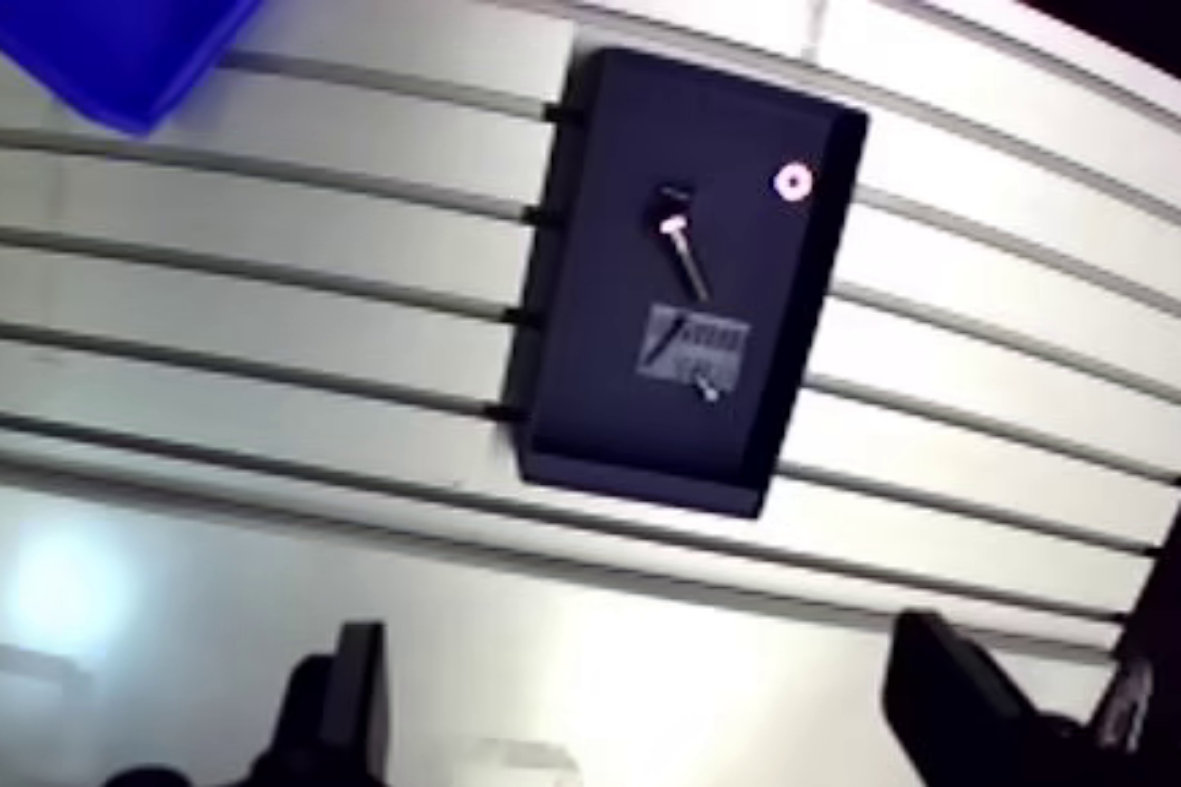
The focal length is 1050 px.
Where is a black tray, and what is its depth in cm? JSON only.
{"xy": [604, 381], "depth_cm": 50.2}
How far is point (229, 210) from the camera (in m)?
0.470
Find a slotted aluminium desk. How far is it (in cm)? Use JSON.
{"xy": [128, 327], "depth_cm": 49.4}
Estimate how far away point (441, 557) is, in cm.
54.0
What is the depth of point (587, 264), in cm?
47.6
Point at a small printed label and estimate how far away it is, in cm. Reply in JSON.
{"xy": [696, 343], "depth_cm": 49.3}
